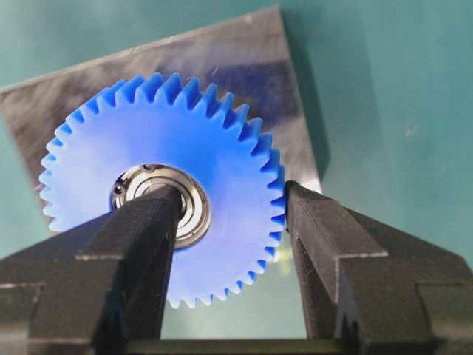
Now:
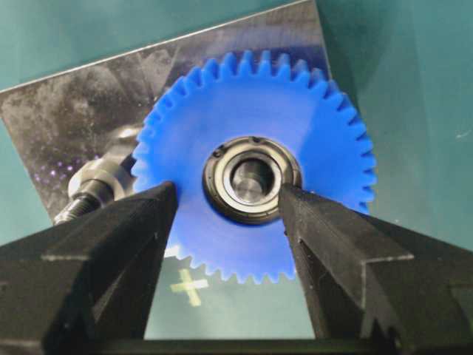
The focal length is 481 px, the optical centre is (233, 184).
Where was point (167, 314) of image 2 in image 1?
hidden
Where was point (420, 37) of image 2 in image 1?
[371, 45]
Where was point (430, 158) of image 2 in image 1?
[384, 152]
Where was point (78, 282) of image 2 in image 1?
on the gripper
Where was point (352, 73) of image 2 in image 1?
[314, 76]
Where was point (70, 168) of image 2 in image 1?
hidden
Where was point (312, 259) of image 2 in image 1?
on the gripper
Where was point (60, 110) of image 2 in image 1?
[57, 106]
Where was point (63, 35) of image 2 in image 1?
[60, 42]
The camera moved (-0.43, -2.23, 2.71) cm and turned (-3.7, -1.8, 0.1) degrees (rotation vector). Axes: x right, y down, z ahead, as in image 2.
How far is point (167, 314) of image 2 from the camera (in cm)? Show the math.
Match in image 1: hidden, so can't triangulate
Depth ≈ 29.5 cm
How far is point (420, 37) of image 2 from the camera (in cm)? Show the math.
Match in image 1: (371, 45)
Lens distortion: small
Corrected for the turn = (371, 45) rotated by (3.7, 1.8, -0.1) degrees = (390, 9)
Disparity in x = 390 - 420 = -30 px
Pixels from centre = 390 - 233 = 157 px
Depth = (focal length * move right - pixels from centre * move ahead) / disparity = (481 * (-0.43) - 157 * 2.71) / (-30) = (-206.83 - 425.47) / (-30) = -632.3 / (-30) = 21.1 cm
